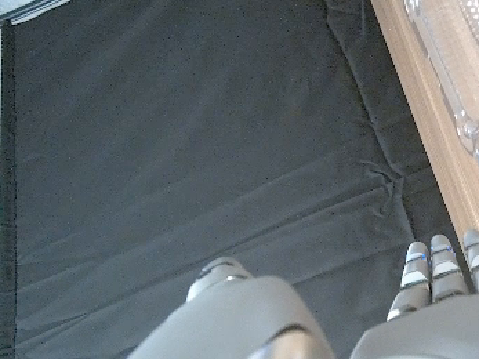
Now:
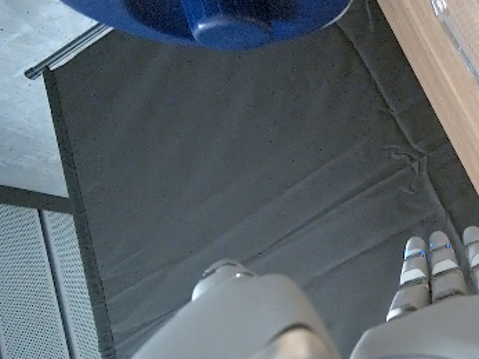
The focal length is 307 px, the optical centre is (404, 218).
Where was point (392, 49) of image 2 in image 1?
[383, 59]
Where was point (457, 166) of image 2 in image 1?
[435, 194]
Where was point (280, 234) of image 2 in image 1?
[230, 240]
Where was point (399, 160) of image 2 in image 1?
[373, 179]
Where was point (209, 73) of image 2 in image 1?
[182, 54]
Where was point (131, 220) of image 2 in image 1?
[66, 200]
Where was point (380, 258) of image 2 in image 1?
[338, 281]
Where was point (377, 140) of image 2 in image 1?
[353, 153]
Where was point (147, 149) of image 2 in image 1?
[99, 125]
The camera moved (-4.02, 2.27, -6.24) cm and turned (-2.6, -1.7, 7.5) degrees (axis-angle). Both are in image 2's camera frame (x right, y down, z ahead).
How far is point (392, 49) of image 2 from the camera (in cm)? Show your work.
In image 1: (383, 59)
Lens distortion: small, but non-square pixels can throw off triangulation
Estimated depth ≈ 68.8 cm
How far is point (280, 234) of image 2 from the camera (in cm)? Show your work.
In image 1: (230, 240)
Lens distortion: small
With the camera's turn undone = (230, 240) rotated by (2.6, 1.7, -7.5) degrees = (246, 247)
Shift in x = 246 - 280 = -34 px
Pixels from centre = 246 - 404 = -158 px
Depth = (focal length * move right - pixels from centre * move ahead) / shift = (307 * (-4.02) - (-158) * (-6.24)) / (-34) = (-1234.14 - 985.92) / (-34) = -2220.06 / (-34) = 65.3 cm
